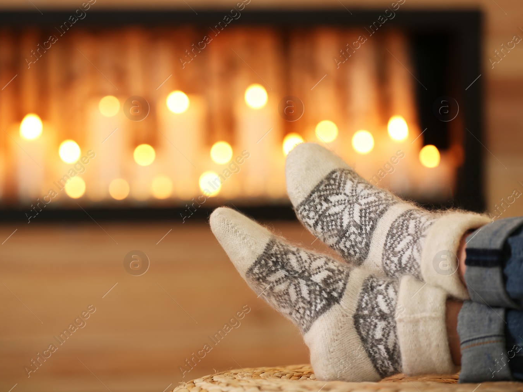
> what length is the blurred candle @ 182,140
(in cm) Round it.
21 centimetres
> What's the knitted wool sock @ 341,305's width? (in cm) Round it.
12 centimetres
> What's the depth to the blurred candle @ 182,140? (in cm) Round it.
137 centimetres
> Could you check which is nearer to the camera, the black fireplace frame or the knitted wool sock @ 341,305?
the knitted wool sock
